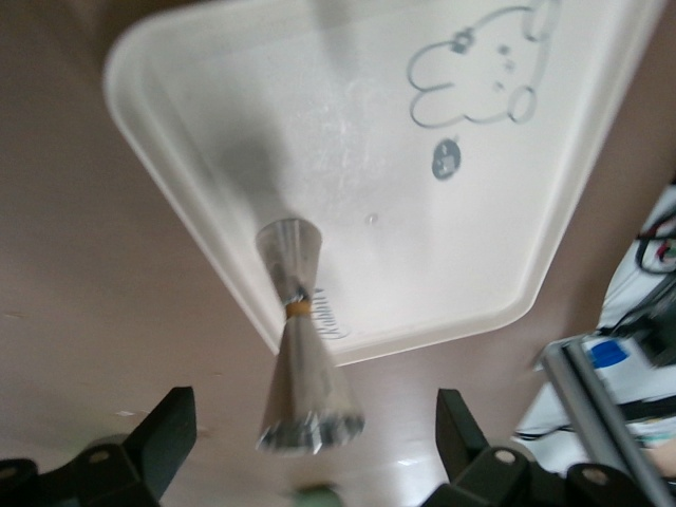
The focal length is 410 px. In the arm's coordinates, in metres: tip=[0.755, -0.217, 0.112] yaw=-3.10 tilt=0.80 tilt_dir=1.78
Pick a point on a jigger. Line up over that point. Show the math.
Jigger: at (300, 349)
Spot straight below the gripper: (314, 405)
Error right in the image: about -0.002 m
Error up in the image: about -0.006 m (measured in the arm's xy plane; from this camera angle, the point appears above the landing spot)
Image right, in the arm's axes = (cos(yaw), sin(yaw)) = (cos(-3.10), sin(-3.10)) = (-0.999, -0.042)
Image up, in the arm's axes = (-sin(yaw), cos(yaw)) = (0.042, -0.999)
Move = error right * image right + error up * image up = -0.002 * (-0.999, -0.042) + (-0.006) * (0.042, -0.999) = (0.002, 0.006) m
New position = tip + move = (0.755, -0.217) + (0.002, 0.006) = (0.757, -0.211) m
Distance to move = sqrt(0.002^2 + 0.006^2) = 0.006 m
Lined up already (within 0.02 m)? 0.006 < 0.02, so yes
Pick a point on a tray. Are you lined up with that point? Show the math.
Tray: at (349, 127)
Spot straight below the gripper: (314, 405)
Error right in the image: about 0.036 m
Error up in the image: about 0.056 m
Image right, in the arm's axes = (cos(yaw), sin(yaw)) = (cos(-3.10), sin(-3.10)) = (-0.999, -0.042)
Image up, in the arm's axes = (-sin(yaw), cos(yaw)) = (0.042, -0.999)
Move = error right * image right + error up * image up = 0.036 * (-0.999, -0.042) + 0.056 * (0.042, -0.999) = (-0.034, -0.057) m
New position = tip + move = (0.755, -0.217) + (-0.034, -0.057) = (0.721, -0.274) m
Distance to move = sqrt((-0.034)^2 + (-0.057)^2) = 0.066 m
Lined up (within 0.02 m)? 0.066 >= 0.02, so no
